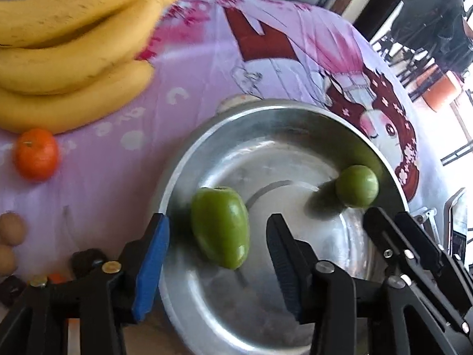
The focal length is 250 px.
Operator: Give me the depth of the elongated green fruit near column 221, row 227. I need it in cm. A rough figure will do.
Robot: 15
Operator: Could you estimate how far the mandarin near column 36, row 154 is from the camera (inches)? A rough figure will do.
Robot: 6
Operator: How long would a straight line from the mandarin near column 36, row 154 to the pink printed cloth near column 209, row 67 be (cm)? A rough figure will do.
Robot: 18
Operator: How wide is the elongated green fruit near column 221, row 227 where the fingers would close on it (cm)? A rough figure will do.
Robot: 4
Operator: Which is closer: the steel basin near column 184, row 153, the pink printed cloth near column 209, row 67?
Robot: steel basin
